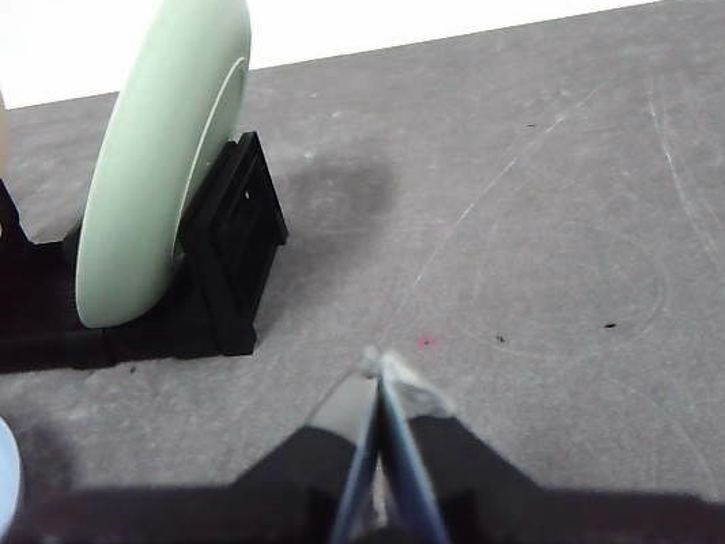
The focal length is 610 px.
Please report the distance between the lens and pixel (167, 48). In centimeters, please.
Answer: About 24.2 cm.
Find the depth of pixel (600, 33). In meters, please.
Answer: It's roughly 0.635 m from the lens.
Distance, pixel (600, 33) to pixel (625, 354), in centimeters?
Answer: It's about 47.6 cm.
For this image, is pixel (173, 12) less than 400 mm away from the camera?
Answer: yes
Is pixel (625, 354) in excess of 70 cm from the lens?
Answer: no
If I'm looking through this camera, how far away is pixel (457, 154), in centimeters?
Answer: Looks like 47.3 cm.
